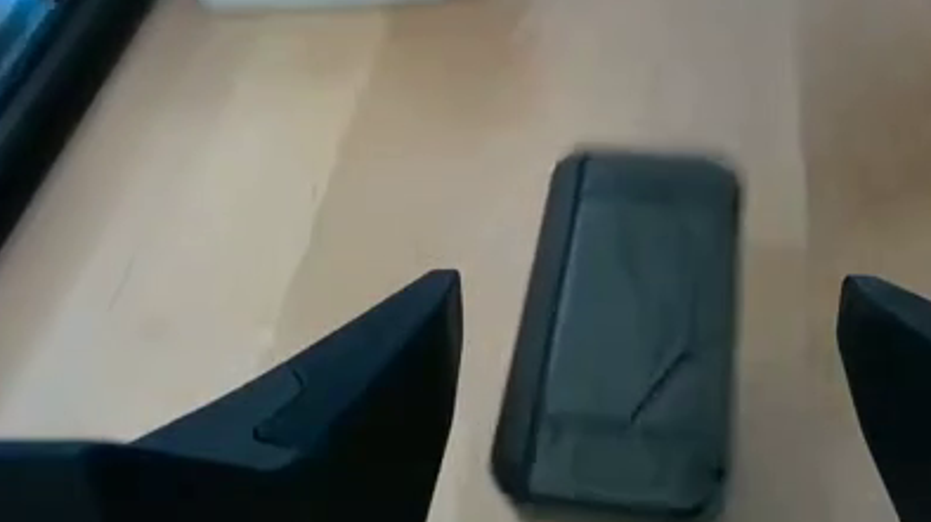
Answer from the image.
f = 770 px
Operator: Work out how long the dark blocky spice tin is.
Robot: 56 millimetres
Operator: distance from camera to the dark blocky spice tin?
Robot: 112 millimetres
Operator: Give me the width of the dark blocky spice tin, please.
Robot: 31 millimetres
